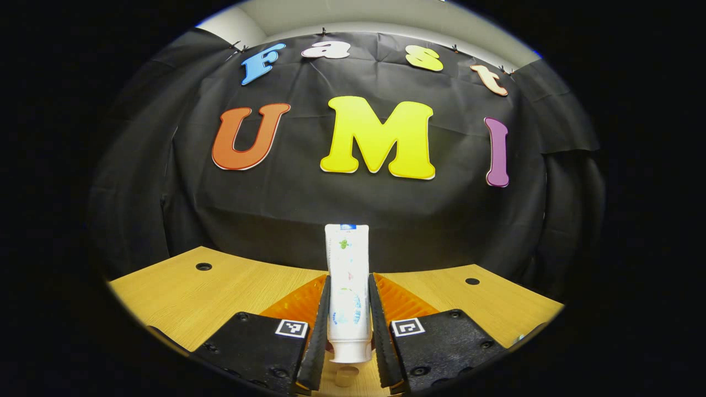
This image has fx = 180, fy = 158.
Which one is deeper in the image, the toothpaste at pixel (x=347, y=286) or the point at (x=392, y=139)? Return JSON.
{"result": "point at (x=392, y=139)"}

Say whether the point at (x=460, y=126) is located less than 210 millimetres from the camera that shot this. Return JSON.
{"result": false}

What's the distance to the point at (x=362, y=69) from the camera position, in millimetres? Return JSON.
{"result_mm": 523}

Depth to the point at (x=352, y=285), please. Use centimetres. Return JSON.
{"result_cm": 10.4}

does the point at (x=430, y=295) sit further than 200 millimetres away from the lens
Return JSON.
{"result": true}

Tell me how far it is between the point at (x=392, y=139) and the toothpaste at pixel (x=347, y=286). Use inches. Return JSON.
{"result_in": 20.5}

